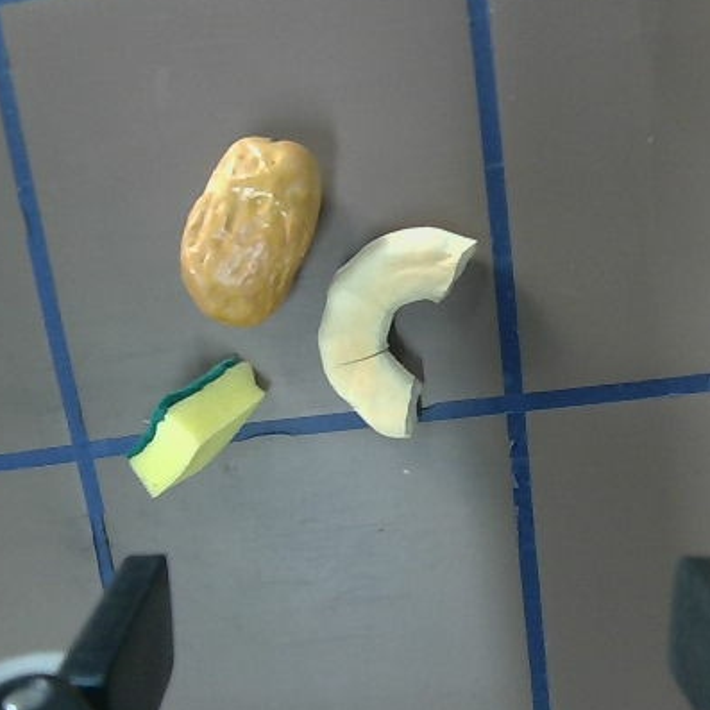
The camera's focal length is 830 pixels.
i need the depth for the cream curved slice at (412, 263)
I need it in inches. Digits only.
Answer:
15.2
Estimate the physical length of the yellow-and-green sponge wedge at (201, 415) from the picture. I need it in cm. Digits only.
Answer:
7.5
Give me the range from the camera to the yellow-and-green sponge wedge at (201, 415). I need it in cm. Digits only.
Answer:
40.2
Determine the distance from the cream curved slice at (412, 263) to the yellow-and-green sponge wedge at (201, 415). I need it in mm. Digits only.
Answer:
125
